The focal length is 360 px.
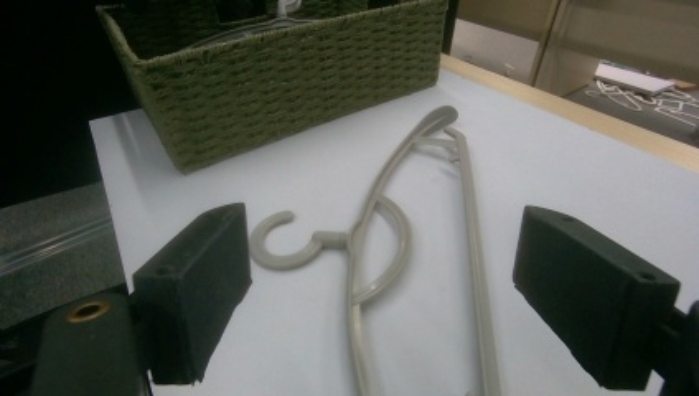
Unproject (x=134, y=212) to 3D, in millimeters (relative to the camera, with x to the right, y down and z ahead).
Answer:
(-203, 12, 337)

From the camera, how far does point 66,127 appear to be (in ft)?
3.81

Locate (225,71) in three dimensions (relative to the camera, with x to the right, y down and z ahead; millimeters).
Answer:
(-120, -124, 347)

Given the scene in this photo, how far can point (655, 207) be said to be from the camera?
1.046ft

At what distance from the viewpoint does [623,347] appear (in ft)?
0.22

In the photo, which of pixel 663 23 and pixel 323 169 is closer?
pixel 323 169

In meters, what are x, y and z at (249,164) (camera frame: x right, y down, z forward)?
(-0.107, -0.038, 0.388)

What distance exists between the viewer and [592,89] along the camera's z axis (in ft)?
6.46

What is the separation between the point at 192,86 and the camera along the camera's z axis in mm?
338

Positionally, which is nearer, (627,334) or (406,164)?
(627,334)

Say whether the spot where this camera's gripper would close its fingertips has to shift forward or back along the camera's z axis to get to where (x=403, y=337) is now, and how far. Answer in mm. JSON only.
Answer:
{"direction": "forward", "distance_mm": 122}

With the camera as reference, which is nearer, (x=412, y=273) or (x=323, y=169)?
(x=412, y=273)

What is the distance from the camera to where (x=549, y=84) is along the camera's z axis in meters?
1.78

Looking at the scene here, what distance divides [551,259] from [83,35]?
1.33 m

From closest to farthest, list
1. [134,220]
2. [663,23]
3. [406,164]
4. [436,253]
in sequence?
[436,253] → [134,220] → [406,164] → [663,23]

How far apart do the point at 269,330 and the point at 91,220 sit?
1380mm

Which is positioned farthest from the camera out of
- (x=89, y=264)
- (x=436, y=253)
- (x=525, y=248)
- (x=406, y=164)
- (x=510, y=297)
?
(x=89, y=264)

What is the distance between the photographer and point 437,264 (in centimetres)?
27.8

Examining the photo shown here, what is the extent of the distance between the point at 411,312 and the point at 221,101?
0.891 ft

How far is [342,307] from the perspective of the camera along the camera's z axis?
0.25 meters

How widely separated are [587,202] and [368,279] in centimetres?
22.0

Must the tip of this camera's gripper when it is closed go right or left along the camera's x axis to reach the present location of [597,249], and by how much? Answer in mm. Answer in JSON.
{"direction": "right", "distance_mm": 42}

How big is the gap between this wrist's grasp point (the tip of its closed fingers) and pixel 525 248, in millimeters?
42

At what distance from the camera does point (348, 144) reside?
41.1 cm

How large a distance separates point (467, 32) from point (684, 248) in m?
2.21

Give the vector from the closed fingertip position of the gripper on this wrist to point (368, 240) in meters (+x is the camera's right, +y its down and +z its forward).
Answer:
(0.008, 0.026, 0.188)

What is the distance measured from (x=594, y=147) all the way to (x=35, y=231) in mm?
1649
